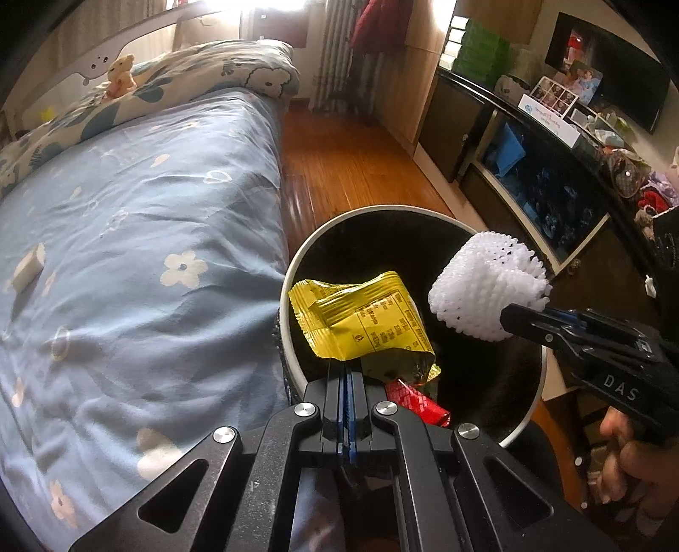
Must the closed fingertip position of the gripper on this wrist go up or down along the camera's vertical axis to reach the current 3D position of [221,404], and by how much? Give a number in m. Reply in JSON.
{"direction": "down", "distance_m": 0.050}

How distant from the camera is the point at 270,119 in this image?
1.811ft

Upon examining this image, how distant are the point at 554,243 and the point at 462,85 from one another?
0.812 m

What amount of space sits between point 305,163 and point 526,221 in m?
1.101

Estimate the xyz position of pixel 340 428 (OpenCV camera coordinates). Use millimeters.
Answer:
(-1, 44, 75)

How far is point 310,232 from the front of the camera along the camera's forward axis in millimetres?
1004

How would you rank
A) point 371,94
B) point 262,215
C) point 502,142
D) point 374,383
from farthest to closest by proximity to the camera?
point 371,94, point 502,142, point 262,215, point 374,383

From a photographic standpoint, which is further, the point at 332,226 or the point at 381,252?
the point at 381,252

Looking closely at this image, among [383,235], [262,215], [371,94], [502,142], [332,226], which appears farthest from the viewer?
[371,94]

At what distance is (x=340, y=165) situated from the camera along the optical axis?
130.7 cm

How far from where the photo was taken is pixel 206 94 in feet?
1.708

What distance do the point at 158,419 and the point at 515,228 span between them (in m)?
1.090

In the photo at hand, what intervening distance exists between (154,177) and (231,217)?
15.8 centimetres

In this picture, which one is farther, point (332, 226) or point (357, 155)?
point (357, 155)

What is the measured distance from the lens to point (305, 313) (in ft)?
0.377

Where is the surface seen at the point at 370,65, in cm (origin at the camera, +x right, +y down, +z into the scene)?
(20.8, -174.4, 146.8)

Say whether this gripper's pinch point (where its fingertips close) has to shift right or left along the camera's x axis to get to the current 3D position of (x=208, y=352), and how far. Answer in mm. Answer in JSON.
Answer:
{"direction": "left", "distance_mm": 103}

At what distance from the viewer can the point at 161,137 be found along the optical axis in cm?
36.6

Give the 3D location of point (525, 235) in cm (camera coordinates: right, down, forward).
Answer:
(66.7, -20.4, 77.8)

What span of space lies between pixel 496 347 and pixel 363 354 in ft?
0.577

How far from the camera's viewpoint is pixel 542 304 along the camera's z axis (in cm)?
12.7

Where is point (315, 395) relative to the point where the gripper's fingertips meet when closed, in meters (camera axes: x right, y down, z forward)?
(-0.010, 0.004, -0.039)

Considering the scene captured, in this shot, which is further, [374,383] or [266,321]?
[266,321]

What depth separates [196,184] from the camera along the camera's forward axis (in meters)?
0.263

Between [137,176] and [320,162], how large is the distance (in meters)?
1.163

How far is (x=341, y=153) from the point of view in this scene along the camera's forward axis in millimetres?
1387

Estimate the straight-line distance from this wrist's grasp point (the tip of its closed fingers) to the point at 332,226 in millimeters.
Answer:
104
